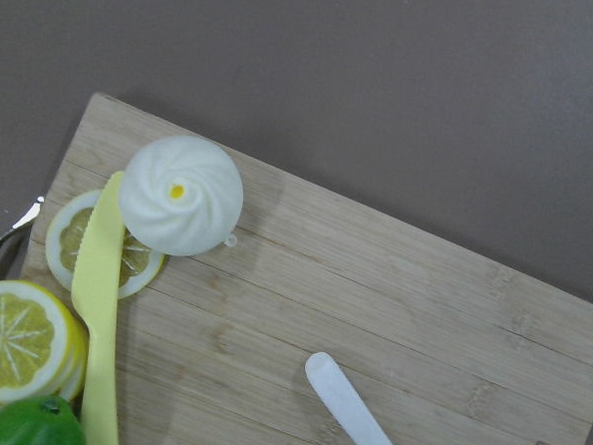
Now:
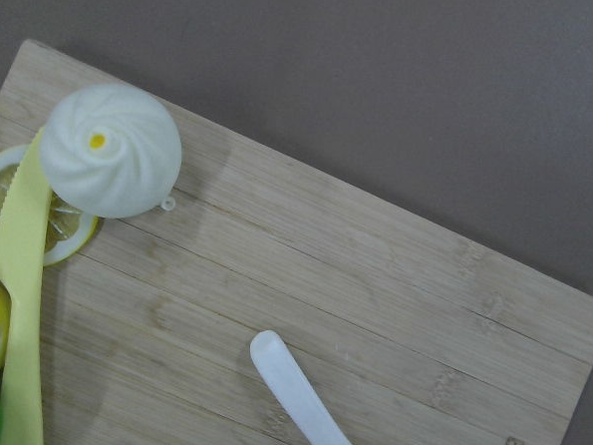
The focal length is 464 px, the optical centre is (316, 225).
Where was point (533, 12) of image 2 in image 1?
[549, 54]
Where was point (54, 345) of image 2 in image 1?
[126, 371]
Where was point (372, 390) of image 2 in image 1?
[415, 403]
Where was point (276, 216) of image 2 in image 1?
[325, 247]
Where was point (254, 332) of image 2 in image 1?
[308, 354]
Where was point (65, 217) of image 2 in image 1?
[135, 254]
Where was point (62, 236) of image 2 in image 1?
[133, 272]
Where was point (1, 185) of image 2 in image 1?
[77, 227]
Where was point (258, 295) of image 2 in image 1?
[311, 320]
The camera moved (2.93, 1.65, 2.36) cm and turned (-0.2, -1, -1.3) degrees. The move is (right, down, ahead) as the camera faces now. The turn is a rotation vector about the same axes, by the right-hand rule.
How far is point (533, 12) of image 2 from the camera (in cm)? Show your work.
Same point in image 1: (549, 54)
Lens distortion: small
Corrected for the turn = (549, 54) rotated by (0.2, 1, 1.3) degrees = (563, 56)
Disparity in y = 56 - 12 = 44 px
Pixels from centre = 56 - 225 = -169 px
Depth = (focal length * move down - pixels from centre * move ahead) / disparity = (464 * 1.65 - (-169) * 2.36) / 44 = (765.6 - (-398.84)) / 44 = 1164.44 / 44 = 26.5 cm
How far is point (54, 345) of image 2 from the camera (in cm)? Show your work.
Same point in image 1: (126, 371)
Lens distortion: small
Corrected for the turn = (126, 371) rotated by (0.2, 1, 1.3) degrees = (132, 364)
Disparity in x = 132 - 54 = 78 px
Pixels from centre = 132 - 316 = -184 px
Depth = (focal length * move right - pixels from centre * move ahead) / disparity = (464 * 2.93 - (-184) * 2.36) / 78 = (1359.52 - (-434.24)) / 78 = 1793.76 / 78 = 23.0 cm
